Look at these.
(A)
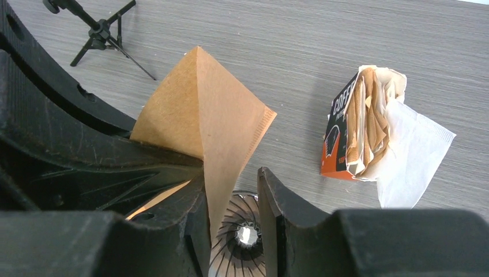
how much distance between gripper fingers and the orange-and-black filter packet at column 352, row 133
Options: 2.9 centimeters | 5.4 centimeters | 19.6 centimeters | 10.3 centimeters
19.6 centimeters
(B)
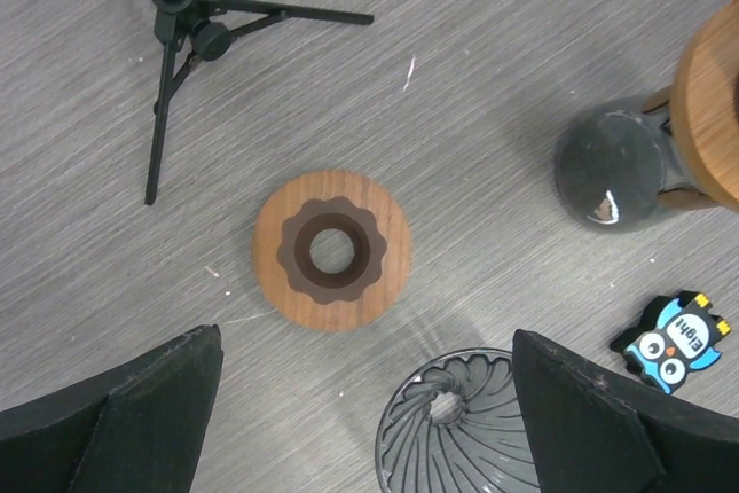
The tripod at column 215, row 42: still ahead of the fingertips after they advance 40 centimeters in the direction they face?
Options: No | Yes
No
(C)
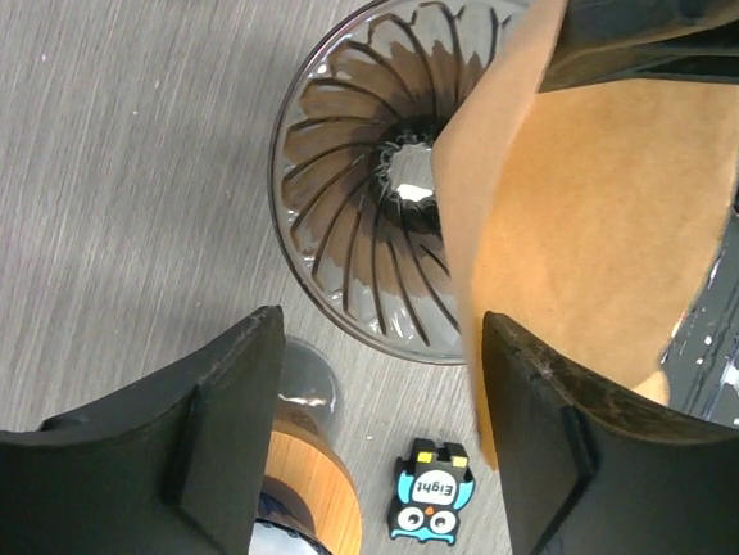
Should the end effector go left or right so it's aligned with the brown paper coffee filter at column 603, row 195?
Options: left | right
right
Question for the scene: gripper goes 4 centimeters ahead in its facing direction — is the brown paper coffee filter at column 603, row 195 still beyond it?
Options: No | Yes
No
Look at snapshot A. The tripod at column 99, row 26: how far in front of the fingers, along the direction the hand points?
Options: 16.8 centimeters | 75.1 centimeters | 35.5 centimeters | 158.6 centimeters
35.5 centimeters
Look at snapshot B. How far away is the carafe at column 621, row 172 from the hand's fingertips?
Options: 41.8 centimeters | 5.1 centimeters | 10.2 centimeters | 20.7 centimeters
20.7 centimeters
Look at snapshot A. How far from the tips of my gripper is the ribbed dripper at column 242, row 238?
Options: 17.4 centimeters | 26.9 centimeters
17.4 centimeters
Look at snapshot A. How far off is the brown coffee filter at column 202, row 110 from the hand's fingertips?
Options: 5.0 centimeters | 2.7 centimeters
5.0 centimeters
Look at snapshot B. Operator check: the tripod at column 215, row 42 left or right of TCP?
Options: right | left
left
